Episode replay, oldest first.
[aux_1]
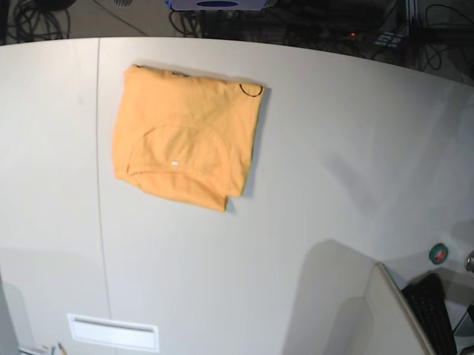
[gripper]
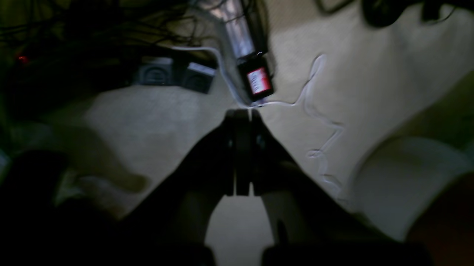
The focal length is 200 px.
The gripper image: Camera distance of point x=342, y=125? 244 millimeters
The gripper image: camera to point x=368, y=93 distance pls 233 millimeters
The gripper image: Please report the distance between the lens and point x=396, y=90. 242 millimeters
